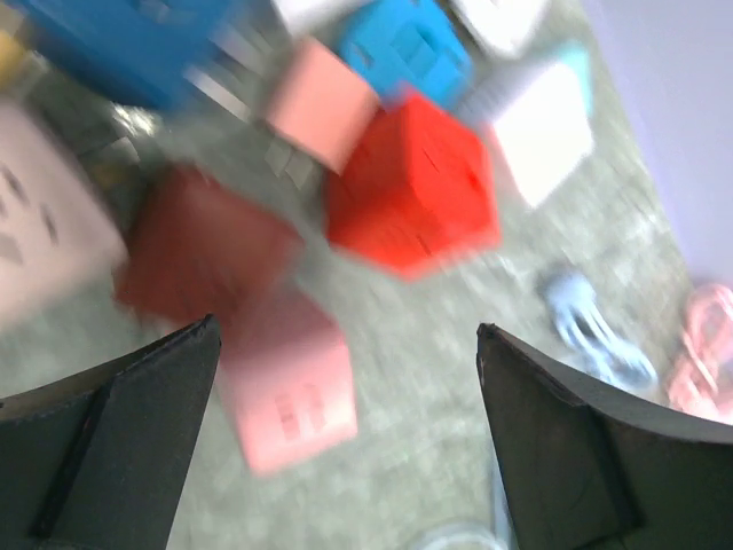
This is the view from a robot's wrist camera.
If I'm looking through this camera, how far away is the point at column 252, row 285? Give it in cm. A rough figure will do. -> 19
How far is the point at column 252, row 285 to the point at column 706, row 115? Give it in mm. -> 343
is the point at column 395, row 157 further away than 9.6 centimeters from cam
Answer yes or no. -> Yes
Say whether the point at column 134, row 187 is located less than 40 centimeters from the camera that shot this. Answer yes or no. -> Yes
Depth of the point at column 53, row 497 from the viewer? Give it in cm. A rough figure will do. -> 7
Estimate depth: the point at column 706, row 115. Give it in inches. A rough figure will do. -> 13
